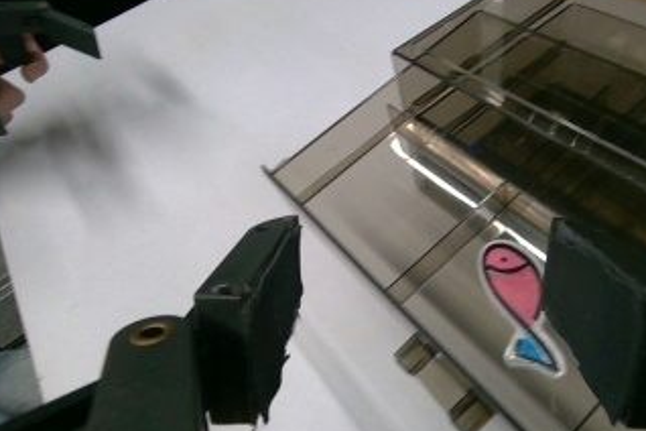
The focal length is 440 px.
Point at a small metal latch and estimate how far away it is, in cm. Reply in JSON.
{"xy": [419, 358], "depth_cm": 14.2}
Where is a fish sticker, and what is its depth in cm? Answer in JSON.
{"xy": [510, 273], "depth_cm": 16.2}
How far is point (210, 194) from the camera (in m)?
0.33
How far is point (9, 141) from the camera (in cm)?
42.7
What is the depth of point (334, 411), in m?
0.22
